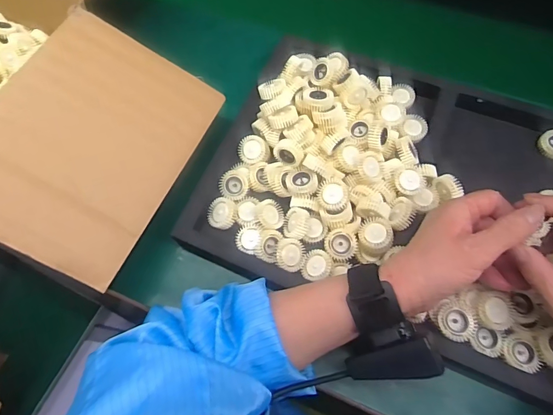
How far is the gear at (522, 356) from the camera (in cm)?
32.7
